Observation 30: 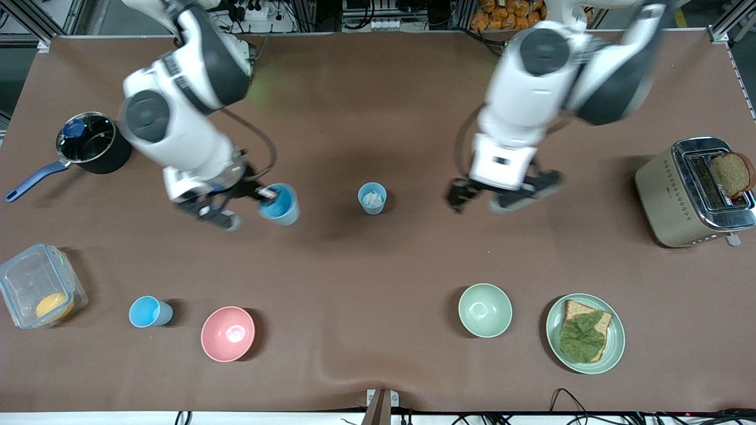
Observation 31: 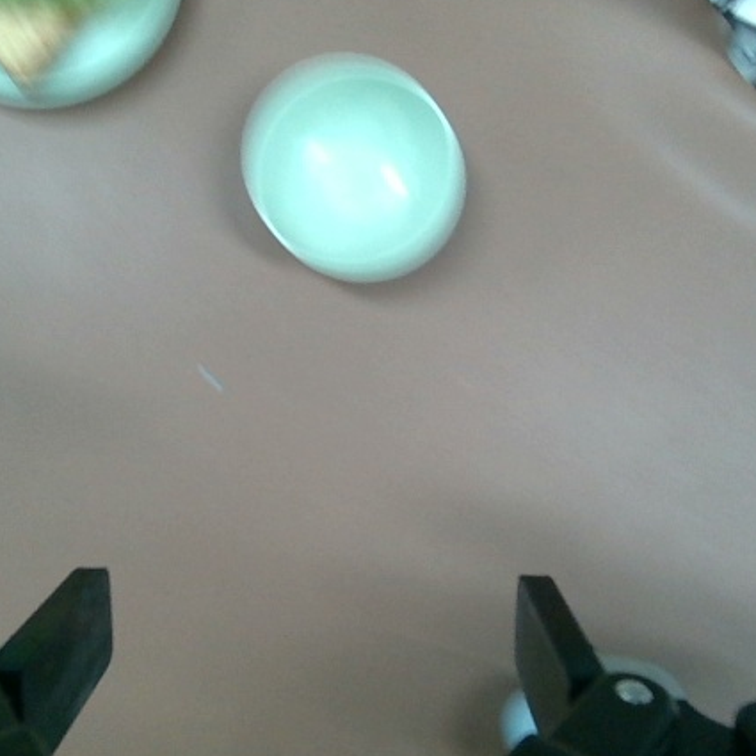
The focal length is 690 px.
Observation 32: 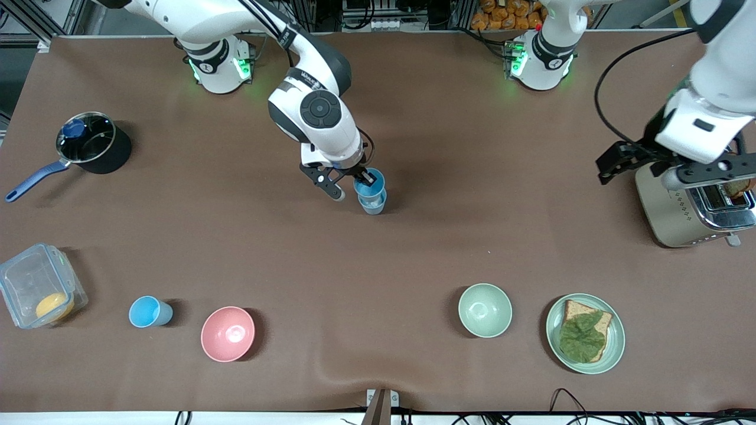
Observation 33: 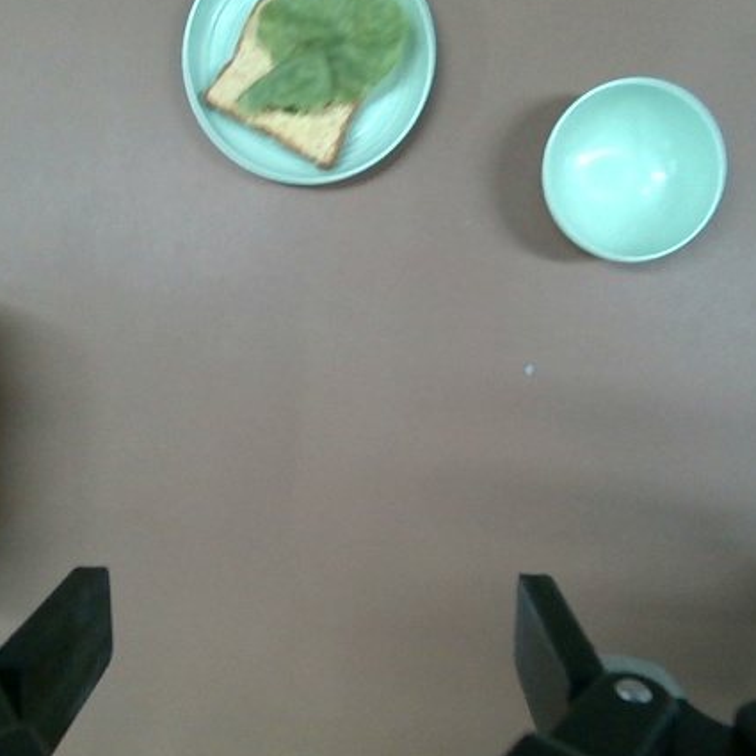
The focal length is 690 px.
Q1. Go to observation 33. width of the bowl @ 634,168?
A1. 13.8 cm

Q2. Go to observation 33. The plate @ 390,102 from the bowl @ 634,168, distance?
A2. 20.3 cm

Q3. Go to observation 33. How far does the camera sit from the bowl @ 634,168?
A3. 55.1 cm

